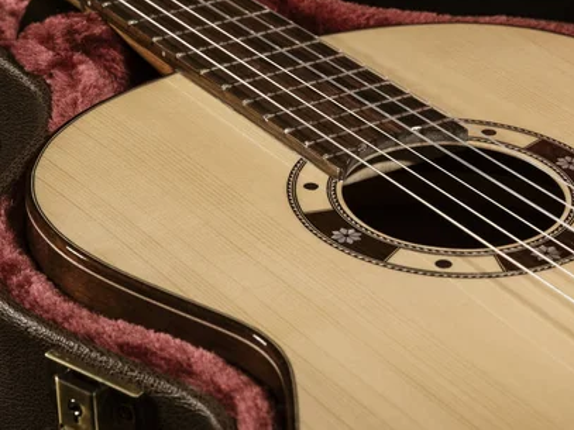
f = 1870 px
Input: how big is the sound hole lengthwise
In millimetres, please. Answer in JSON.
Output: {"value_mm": 85}
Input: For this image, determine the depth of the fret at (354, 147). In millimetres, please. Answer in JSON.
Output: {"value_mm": 717}
